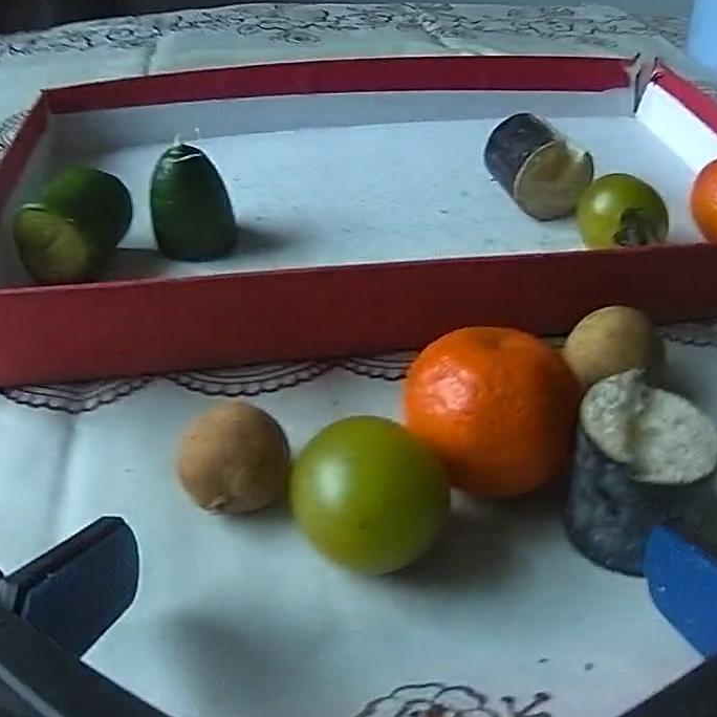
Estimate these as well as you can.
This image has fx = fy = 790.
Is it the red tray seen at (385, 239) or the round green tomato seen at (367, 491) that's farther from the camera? It would be the red tray.
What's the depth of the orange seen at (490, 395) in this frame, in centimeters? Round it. The orange seen at (490, 395) sits about 18 centimeters away.
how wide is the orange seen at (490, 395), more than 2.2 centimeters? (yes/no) yes
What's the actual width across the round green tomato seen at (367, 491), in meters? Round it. Probably around 0.03 meters.
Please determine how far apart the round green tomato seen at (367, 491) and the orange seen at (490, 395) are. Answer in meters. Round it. Looks like 0.04 meters.
